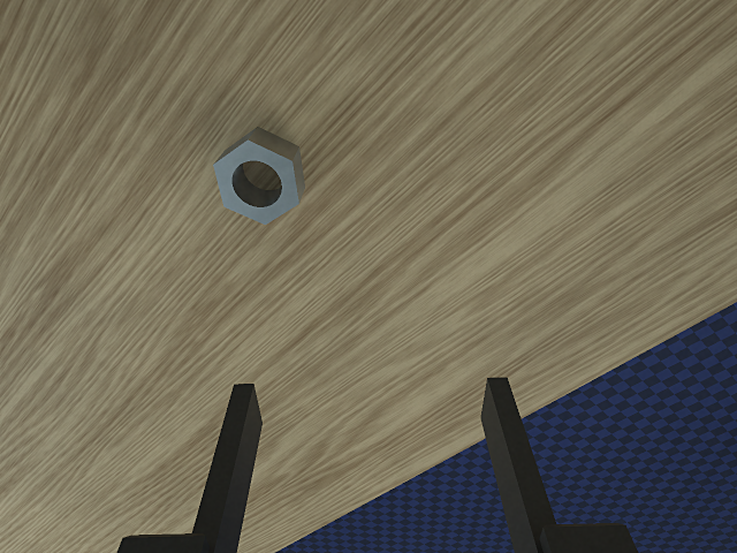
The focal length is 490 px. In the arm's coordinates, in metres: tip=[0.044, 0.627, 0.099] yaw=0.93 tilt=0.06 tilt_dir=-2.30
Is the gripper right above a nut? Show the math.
Nut: pixel (248, 192)
Spot straight below the gripper: (378, 258)
Error right in the image ≈ -0.044 m
Error up in the image ≈ 0.031 m
Image right, in the arm's axes = (cos(yaw), sin(yaw)) = (cos(0.93), sin(0.93)) = (0.598, 0.802)
Image up, in the arm's axes = (-sin(yaw), cos(yaw)) = (-0.802, 0.598)
Move = error right * image right + error up * image up = -0.044 * (0.598, 0.802) + 0.031 * (-0.802, 0.598) = (-0.051, -0.017) m
New position = tip + move = (0.044, 0.627) + (-0.051, -0.017) = (-0.007, 0.610) m
Length of the move = sqrt((-0.051)^2 + (-0.017)^2) = 0.054 m
Lined up (within 0.02 m)? 0.054 >= 0.02, so no
